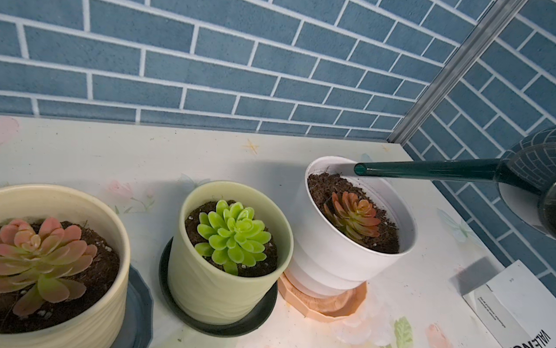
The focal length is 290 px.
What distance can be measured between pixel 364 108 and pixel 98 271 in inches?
23.28

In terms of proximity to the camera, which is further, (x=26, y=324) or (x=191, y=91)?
(x=191, y=91)

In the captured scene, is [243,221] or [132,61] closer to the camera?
[243,221]

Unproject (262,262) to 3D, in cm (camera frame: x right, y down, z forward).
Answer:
(-1.4, 7.4, 24.8)

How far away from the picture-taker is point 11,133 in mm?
324

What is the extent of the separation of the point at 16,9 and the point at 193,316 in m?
0.342

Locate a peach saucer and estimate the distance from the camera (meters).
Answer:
[324,305], 0.330 meters

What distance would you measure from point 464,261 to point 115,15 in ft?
2.110

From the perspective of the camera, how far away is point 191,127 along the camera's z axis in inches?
19.32

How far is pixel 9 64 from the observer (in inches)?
13.28

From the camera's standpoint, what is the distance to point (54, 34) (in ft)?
1.116

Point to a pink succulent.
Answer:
(29,255)

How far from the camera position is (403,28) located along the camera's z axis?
21.80 inches

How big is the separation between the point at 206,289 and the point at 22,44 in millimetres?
331

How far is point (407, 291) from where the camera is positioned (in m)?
0.416

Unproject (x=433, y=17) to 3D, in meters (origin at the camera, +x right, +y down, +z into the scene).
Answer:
(0.267, -0.245, 0.569)

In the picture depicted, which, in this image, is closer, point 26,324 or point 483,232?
point 26,324

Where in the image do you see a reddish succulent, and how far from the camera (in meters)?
[353, 215], 0.291 meters

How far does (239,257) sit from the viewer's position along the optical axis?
9.02 inches

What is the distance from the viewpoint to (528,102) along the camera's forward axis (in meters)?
0.600
